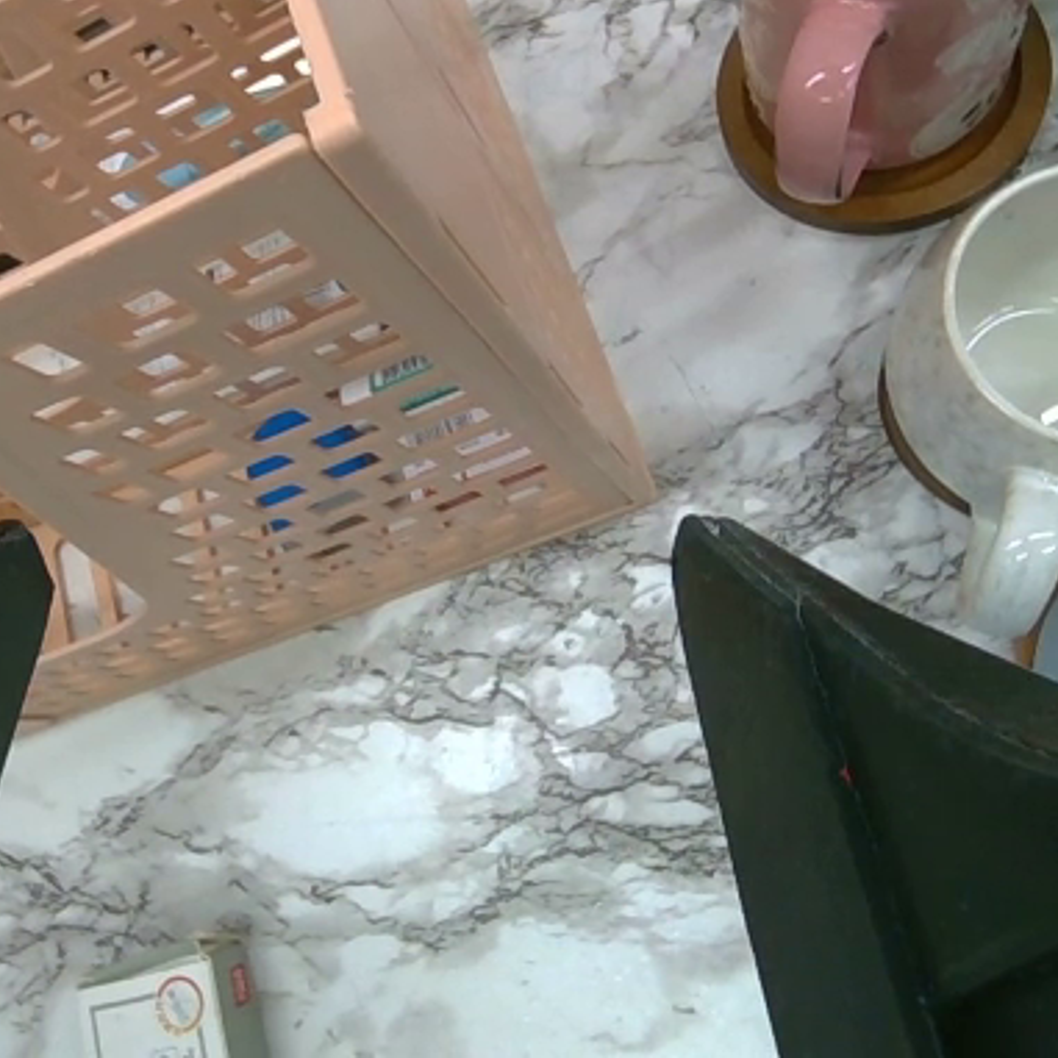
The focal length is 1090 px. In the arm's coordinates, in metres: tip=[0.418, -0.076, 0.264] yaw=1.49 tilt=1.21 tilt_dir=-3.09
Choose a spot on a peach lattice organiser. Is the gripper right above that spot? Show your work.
Peach lattice organiser: pixel (234, 198)
Where the gripper would land: (634, 670)
Error right in the picture ≈ -0.007 m
Error up in the picture ≈ 0.042 m
Picture right, in the arm's axes = (cos(yaw), sin(yaw)) = (cos(1.49), sin(1.49)) = (0.081, 0.997)
Picture up, in the arm's axes = (-sin(yaw), cos(yaw)) = (-0.997, 0.081)
Move = error right · picture right + error up · picture up = -0.007 · (0.081, 0.997) + 0.042 · (-0.997, 0.081) = (-0.042, -0.004) m
Goal = tip + move = (0.418, -0.076) + (-0.042, -0.004) = (0.376, -0.080) m
Length of the move = √((-0.042)² + (-0.004)²) = 0.042 m
Lined up (within 0.02 m)? 0.042 ≥ 0.02, so no
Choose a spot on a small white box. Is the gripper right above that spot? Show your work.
Small white box: pixel (165, 1009)
Where the gripper would land: (634, 670)
Error right in the picture ≈ -0.158 m
Error up in the picture ≈ -0.107 m
Picture right, in the arm's axes = (cos(yaw), sin(yaw)) = (cos(1.49), sin(1.49)) = (0.081, 0.997)
Picture up, in the arm's axes = (-sin(yaw), cos(yaw)) = (-0.997, 0.081)
Move = error right · picture right + error up · picture up = -0.158 · (0.081, 0.997) + (-0.107) · (-0.997, 0.081) = (0.094, -0.166) m
Goal = tip + move = (0.418, -0.076) + (0.094, -0.166) = (0.512, -0.242) m
Length of the move = √(0.094² + (-0.166)²) = 0.191 m
Lined up (within 0.02 m)? 0.191 ≥ 0.02, so no
